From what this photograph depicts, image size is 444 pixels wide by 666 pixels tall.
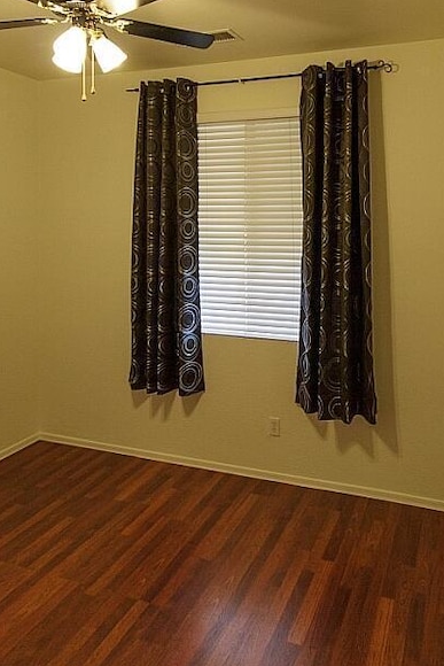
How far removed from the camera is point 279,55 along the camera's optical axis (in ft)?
10.7

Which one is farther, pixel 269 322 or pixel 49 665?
pixel 269 322

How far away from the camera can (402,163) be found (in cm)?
306

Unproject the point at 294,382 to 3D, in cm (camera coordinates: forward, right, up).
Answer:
(356, 46, -30)

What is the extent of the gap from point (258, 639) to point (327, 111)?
2.58 metres

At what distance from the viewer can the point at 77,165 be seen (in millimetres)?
3997

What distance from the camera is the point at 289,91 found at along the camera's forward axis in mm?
3278

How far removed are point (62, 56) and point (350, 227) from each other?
171cm

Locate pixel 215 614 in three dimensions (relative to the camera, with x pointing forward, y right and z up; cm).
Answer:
(252, -2, -118)

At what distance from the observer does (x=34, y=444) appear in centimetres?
437

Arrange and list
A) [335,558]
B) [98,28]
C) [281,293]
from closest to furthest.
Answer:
[98,28] → [335,558] → [281,293]

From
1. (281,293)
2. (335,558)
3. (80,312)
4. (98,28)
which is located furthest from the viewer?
(80,312)

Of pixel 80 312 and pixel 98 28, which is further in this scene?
pixel 80 312

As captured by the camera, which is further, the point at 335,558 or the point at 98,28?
the point at 335,558

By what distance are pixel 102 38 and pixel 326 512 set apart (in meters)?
2.67

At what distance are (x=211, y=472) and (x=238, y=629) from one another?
1.46 meters

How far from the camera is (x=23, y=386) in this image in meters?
4.28

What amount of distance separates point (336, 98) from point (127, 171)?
4.98 feet

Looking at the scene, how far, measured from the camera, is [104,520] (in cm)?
330

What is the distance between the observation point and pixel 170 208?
11.8 ft

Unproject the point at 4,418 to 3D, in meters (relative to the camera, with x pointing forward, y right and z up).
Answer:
(4.13, -1.50, -0.57)

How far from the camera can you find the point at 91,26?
2050mm

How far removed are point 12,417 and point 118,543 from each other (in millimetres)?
1554
